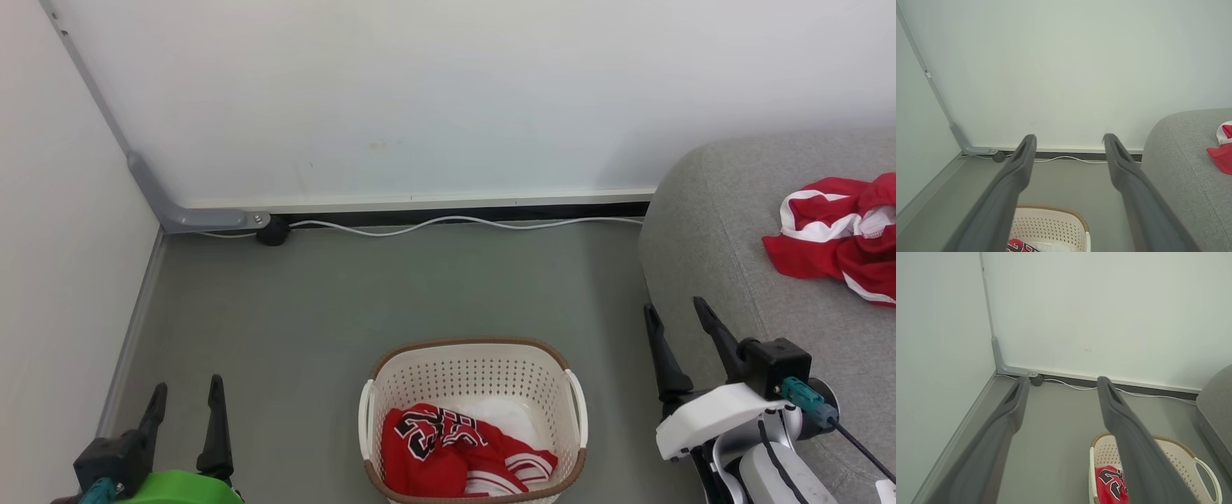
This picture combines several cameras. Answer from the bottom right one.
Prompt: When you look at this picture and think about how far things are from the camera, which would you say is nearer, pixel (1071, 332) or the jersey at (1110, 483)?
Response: The jersey at (1110, 483) sits closer.

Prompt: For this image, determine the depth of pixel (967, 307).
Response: Pixel (967, 307) sits about 0.475 m away.

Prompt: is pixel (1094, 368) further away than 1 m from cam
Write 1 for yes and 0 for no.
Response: 0

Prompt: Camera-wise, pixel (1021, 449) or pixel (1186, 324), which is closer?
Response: I'd say pixel (1021, 449).

